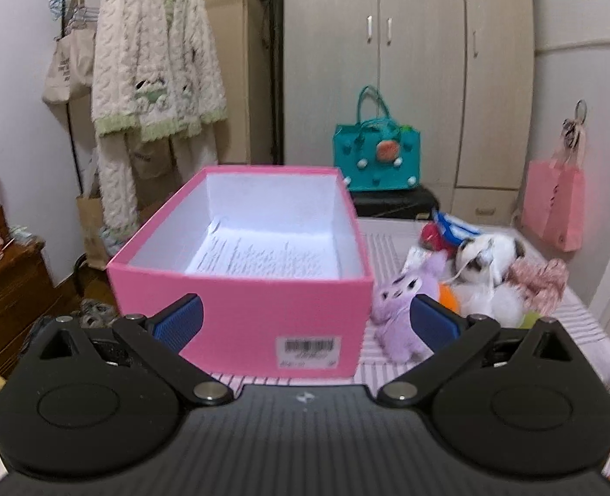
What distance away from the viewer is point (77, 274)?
127.4cm

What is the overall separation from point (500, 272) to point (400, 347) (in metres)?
0.182

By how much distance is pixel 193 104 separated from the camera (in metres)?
1.034

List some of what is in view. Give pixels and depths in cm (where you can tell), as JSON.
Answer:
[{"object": "white plush dog", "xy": [491, 257], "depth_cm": 34.7}, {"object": "purple plush", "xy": [400, 305], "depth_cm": 30.0}, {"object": "open pink box", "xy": [257, 322], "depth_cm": 23.3}, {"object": "striped table", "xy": [582, 322]}]

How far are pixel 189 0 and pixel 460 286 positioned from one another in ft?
3.960

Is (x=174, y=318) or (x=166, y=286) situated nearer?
(x=174, y=318)

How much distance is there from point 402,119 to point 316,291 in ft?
3.547

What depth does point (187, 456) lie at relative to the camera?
4.2cm

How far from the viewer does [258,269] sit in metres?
0.418

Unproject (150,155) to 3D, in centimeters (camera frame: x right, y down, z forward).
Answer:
(-67.9, -39.9, 126.7)

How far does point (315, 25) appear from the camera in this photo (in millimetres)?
952

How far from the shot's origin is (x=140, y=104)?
79.2 centimetres

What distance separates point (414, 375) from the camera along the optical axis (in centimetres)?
6.7

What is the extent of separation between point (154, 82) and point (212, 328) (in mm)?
878

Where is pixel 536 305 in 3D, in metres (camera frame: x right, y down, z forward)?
(0.266, 0.072, 0.298)

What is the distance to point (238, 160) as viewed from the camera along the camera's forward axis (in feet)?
4.359

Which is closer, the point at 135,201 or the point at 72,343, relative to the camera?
the point at 72,343

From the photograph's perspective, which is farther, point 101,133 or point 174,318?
point 101,133
